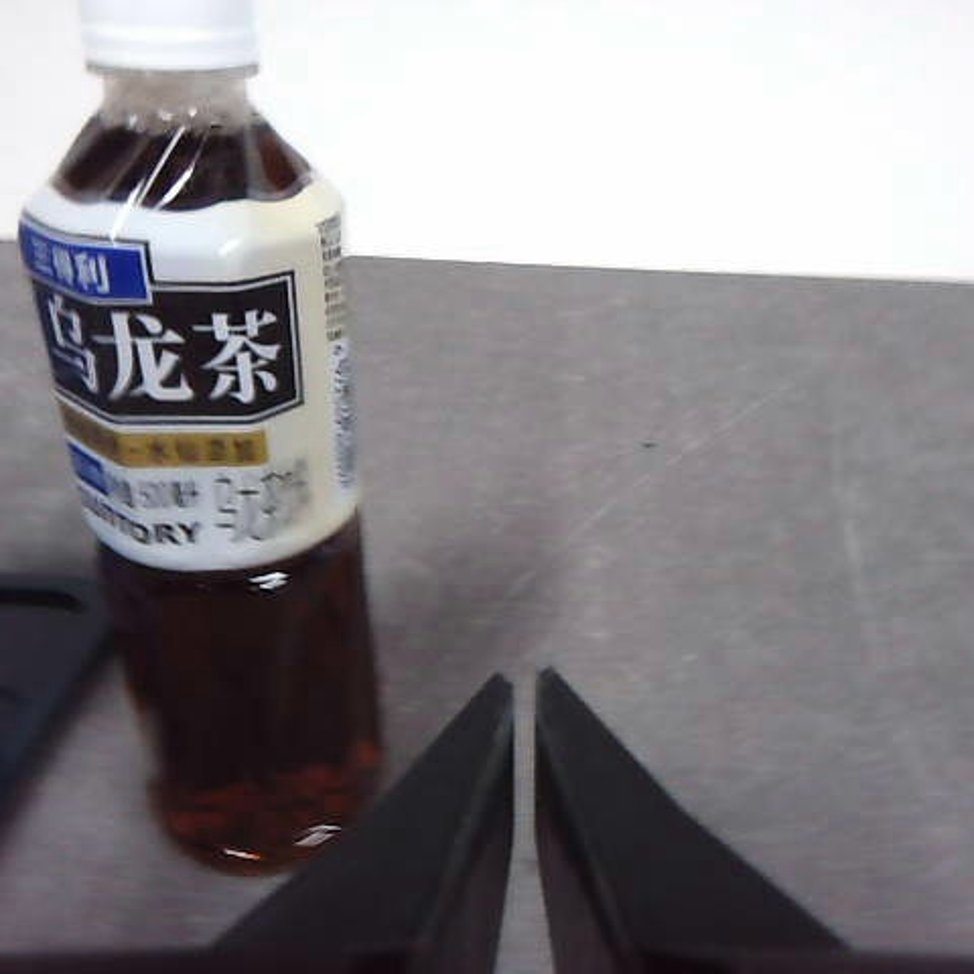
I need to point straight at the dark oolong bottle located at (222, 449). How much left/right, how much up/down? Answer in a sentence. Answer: Translate 7 cm to the left and 1 cm up.
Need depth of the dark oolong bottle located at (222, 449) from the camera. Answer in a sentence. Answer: I'd estimate 20 cm.
